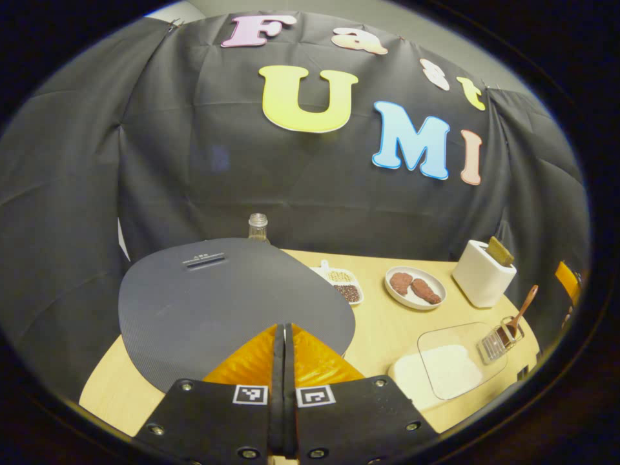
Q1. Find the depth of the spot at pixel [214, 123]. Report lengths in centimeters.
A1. Roughly 56.1 centimeters from the viewpoint.

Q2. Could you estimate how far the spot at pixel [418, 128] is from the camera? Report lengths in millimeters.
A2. Roughly 655 millimeters.

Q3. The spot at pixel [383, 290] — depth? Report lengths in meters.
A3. Depth: 0.575 meters.

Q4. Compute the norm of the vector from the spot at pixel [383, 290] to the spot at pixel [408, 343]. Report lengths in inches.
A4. Best guess: 8.5 inches.

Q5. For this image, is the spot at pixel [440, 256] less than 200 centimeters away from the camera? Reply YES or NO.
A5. YES

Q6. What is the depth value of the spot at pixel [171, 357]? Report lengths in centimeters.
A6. 11.3 centimeters.

